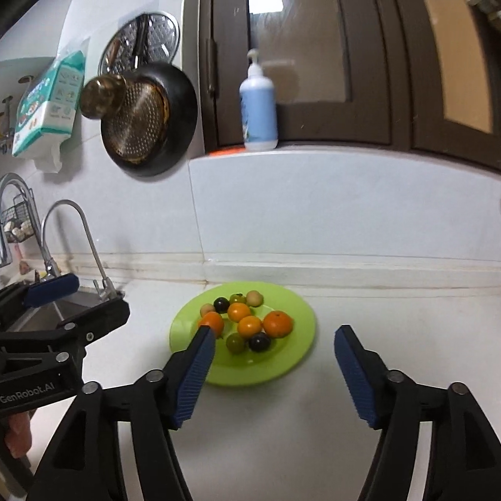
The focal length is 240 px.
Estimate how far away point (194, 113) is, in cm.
31.2
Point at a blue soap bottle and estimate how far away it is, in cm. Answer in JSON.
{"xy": [259, 120], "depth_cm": 33.0}
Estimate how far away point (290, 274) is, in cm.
43.8
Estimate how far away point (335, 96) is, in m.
0.353
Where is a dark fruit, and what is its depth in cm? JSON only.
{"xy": [221, 305], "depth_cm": 37.3}
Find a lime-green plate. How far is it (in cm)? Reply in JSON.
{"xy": [248, 367], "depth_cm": 27.8}
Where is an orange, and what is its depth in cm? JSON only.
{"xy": [276, 324], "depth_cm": 31.9}
